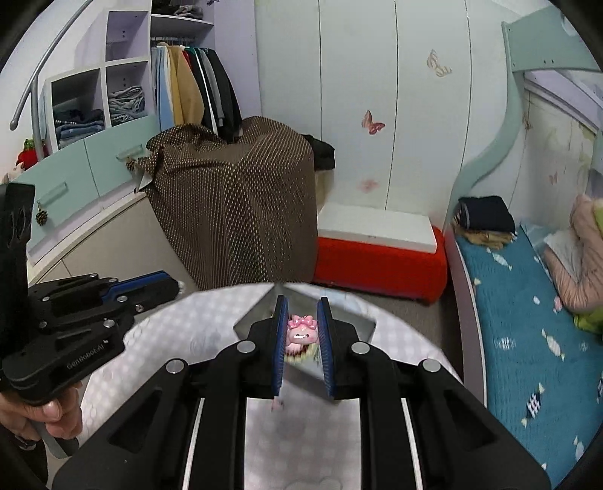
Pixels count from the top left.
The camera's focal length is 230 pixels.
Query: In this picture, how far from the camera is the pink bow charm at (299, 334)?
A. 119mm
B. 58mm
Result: A
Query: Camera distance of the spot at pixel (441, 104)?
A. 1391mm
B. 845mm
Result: B
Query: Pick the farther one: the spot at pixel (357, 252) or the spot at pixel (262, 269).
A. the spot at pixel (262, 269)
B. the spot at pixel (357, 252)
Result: B
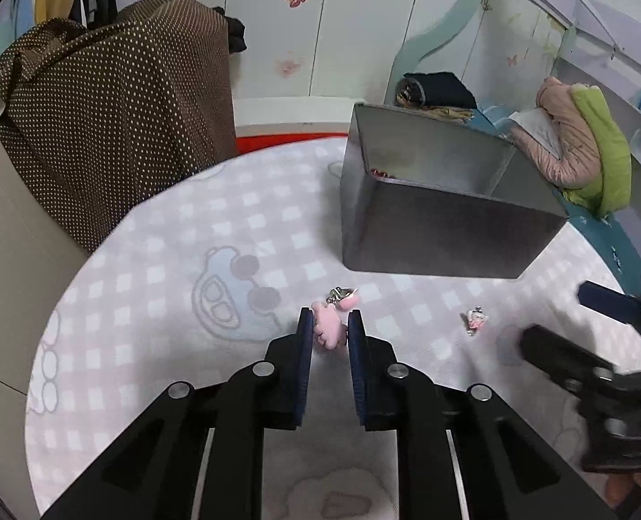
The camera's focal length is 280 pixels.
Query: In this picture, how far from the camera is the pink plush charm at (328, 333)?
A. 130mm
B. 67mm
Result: A
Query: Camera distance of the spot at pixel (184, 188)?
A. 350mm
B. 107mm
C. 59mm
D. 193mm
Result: D
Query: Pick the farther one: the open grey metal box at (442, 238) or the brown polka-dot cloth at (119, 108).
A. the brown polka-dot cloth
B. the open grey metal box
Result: A
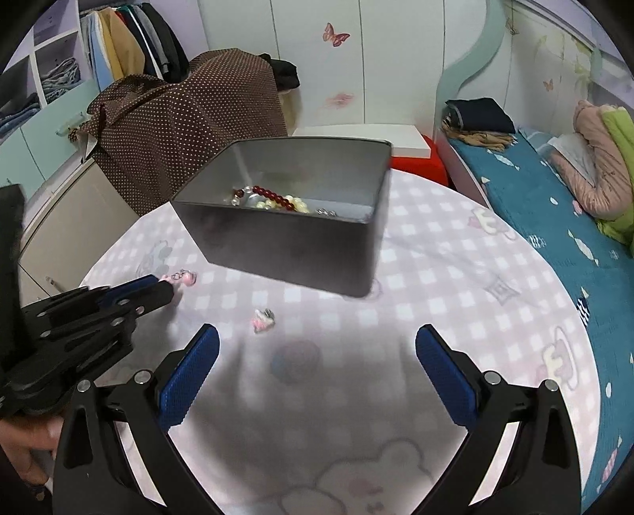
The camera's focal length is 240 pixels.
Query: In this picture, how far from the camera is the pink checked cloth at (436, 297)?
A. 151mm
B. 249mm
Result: A
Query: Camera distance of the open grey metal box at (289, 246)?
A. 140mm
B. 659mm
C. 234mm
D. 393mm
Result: A
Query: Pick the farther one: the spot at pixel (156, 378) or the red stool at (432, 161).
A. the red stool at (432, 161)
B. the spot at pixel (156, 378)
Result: A
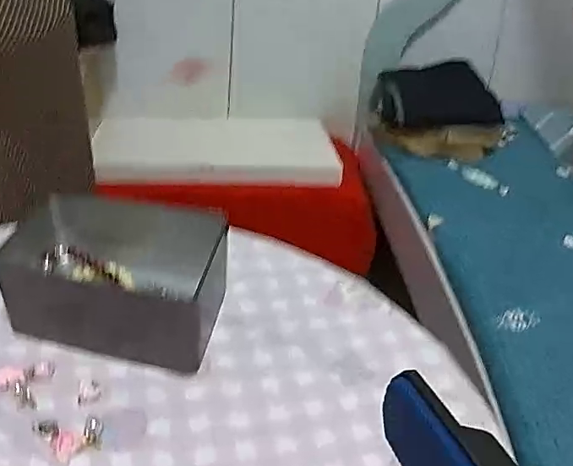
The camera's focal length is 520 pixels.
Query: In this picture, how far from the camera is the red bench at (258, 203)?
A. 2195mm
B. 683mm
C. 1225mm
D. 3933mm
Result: C
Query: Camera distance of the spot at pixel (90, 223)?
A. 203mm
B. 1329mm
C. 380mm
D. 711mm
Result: C
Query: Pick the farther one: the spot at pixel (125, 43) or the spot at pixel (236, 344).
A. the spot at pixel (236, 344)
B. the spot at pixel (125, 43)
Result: B
